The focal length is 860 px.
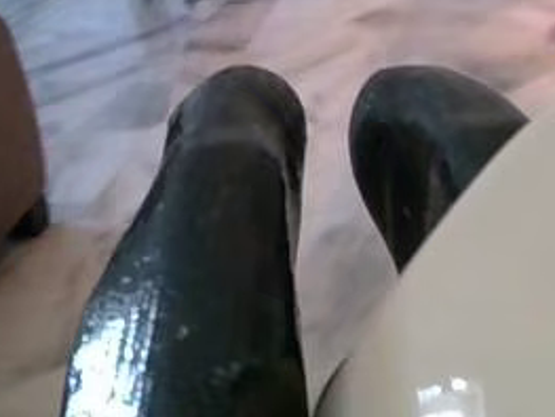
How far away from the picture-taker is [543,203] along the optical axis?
0.084 m

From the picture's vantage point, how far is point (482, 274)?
84 mm

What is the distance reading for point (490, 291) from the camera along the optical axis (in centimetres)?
8.2

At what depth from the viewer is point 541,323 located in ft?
0.247

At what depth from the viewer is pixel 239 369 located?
107mm
